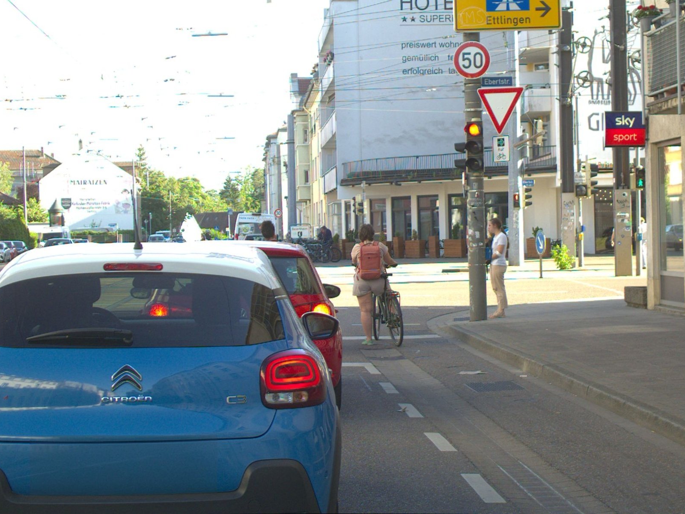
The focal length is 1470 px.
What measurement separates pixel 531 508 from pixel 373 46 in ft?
218

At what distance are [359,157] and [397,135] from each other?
2.20 metres

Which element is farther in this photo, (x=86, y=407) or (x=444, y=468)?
(x=444, y=468)

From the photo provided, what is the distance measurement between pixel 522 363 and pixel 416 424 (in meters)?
5.13

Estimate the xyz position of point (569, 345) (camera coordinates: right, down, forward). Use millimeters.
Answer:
(2704, 1051, 17463)

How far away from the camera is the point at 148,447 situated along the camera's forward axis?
218 inches

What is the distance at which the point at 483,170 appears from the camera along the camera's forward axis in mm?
74256

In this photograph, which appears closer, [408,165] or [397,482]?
[397,482]

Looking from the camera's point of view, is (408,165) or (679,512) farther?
(408,165)

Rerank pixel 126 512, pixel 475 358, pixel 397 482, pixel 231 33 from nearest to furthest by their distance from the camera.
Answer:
pixel 126 512, pixel 397 482, pixel 475 358, pixel 231 33

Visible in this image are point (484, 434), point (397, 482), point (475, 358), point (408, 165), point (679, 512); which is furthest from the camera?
point (408, 165)

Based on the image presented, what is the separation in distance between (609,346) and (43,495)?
12304 mm

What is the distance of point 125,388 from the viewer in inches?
218

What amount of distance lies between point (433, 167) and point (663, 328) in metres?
55.0

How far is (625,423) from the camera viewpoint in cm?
1163

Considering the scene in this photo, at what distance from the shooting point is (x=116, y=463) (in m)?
5.58

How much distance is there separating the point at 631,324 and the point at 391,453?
1070 centimetres

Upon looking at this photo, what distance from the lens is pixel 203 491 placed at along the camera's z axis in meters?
5.56

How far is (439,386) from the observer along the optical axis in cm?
1511

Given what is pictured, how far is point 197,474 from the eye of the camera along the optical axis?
5.53 metres

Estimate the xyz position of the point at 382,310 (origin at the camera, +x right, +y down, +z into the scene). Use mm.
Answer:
(565, 736, 20433)

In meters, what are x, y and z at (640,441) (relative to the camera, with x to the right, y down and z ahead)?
(2.16, 1.33, 10.64)

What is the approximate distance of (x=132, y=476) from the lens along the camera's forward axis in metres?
5.52
